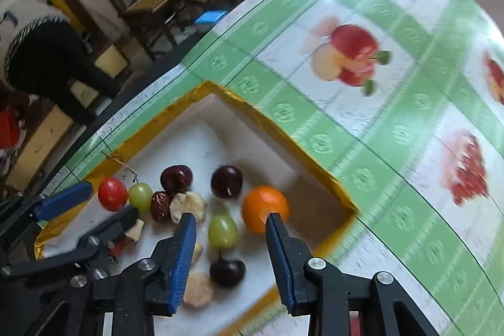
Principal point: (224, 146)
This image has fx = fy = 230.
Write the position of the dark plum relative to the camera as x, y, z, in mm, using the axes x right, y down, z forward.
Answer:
1, 16, 189
